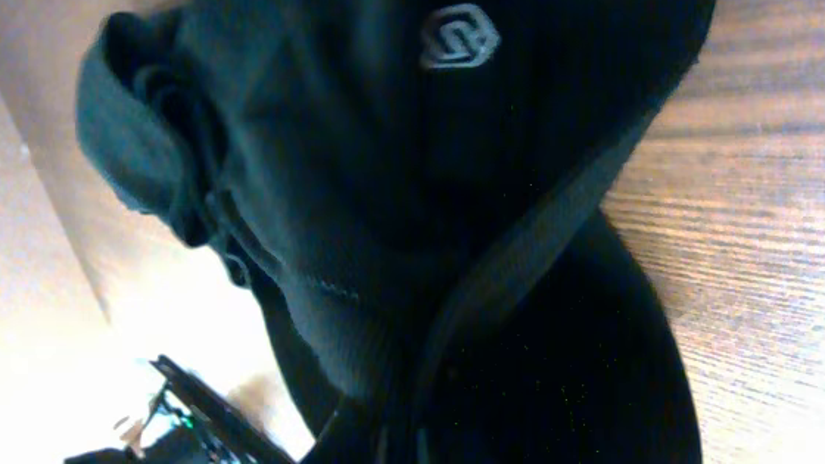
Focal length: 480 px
Prompt: In this picture, how far from the camera is the small white logo?
Response: Around 13 centimeters

Prompt: The small white logo — how wide is it in reality?
Response: Around 2 centimeters

